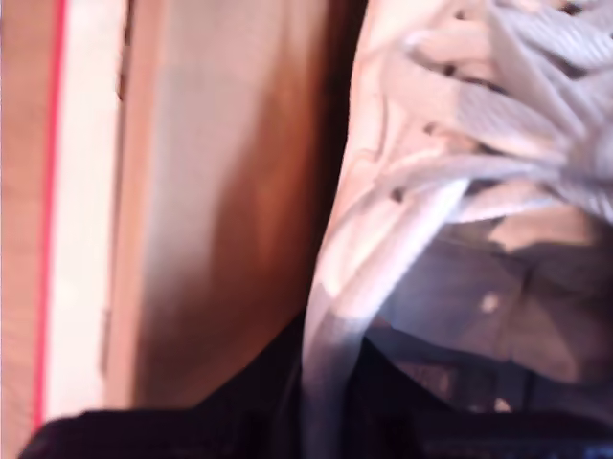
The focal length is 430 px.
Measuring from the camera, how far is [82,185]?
0.28 metres

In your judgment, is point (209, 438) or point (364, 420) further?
point (364, 420)

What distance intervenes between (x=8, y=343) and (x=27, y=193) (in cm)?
12.9

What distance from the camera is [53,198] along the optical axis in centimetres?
34.3

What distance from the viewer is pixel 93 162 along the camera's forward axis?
0.922ft

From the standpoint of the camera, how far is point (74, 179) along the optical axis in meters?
0.28

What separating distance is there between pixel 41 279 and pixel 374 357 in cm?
33.8

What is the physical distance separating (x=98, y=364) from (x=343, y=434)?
0.26 metres

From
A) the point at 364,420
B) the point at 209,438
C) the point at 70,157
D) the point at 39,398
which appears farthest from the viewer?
the point at 39,398

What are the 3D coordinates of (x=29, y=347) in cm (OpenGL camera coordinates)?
(-22.8, -9.6, -35.3)

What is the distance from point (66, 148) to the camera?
0.28 metres

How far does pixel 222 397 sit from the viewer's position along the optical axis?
8.2 cm

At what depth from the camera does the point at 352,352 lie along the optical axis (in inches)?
3.81

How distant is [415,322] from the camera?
0.531 feet

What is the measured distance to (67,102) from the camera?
0.903 ft

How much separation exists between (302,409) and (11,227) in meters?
0.38

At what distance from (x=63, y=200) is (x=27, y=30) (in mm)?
205

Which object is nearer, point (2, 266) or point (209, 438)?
point (209, 438)

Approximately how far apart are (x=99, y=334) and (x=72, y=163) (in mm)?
117

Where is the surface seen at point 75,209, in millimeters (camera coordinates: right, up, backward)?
(-152, 13, -281)

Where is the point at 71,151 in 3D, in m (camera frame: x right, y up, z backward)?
(-0.152, 0.050, -0.278)

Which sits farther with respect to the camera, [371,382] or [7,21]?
[7,21]

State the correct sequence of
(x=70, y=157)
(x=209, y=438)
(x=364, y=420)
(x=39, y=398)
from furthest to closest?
(x=39, y=398), (x=70, y=157), (x=364, y=420), (x=209, y=438)
